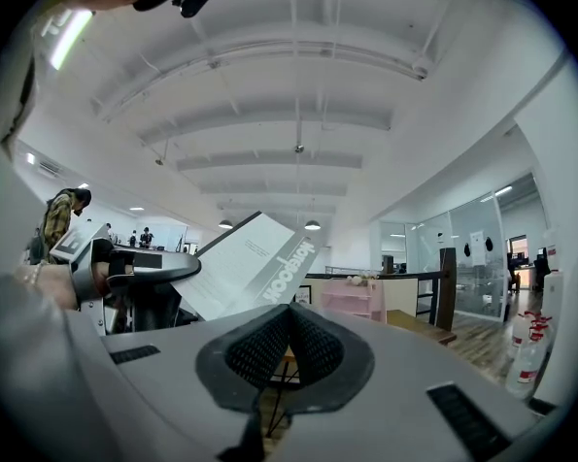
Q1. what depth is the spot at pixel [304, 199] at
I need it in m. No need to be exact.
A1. about 5.3 metres

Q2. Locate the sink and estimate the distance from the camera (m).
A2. This photo doesn't show any sink.

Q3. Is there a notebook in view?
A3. yes

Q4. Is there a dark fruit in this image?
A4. no

